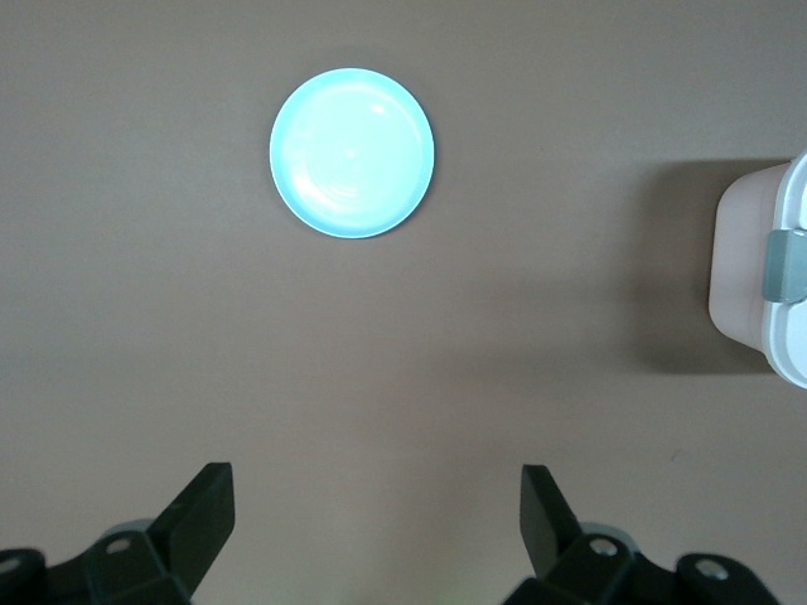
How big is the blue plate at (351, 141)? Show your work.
Physical size ≈ 18.6 cm
Opposite edges: (293, 93), (411, 212)
Apparent size = √((411 - 293)² + (212 - 93)²) = 168 px
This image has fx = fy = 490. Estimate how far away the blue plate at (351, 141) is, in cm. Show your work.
Distance from the camera = focal length · physical size / apparent size = 490 · 18.6 / 168 = 54.2 cm
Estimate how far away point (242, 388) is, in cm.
60.9
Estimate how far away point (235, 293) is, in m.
0.590
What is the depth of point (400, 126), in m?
0.555
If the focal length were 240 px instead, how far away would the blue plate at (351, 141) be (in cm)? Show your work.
Distance from the camera = focal length · physical size / apparent size = 240 · 18.6 / 168 = 26.6 cm
